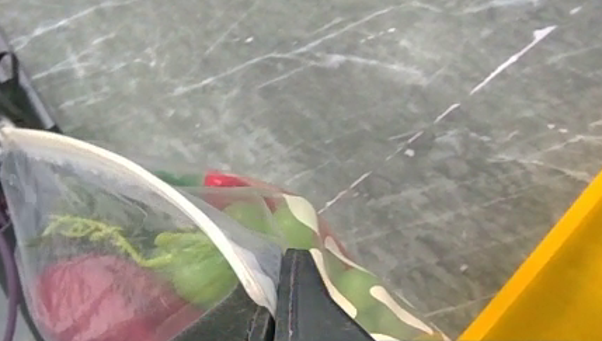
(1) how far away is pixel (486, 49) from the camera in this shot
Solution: Roughly 0.559 m
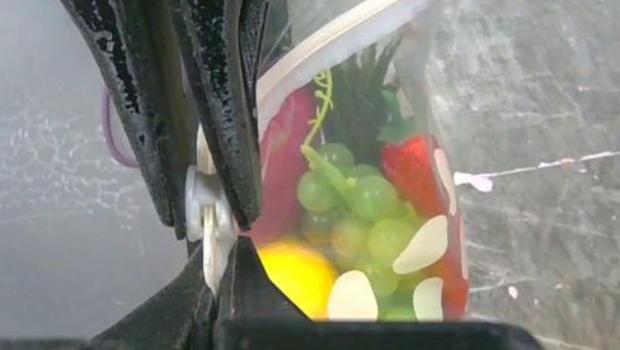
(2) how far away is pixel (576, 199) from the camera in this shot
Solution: Roughly 0.401 m
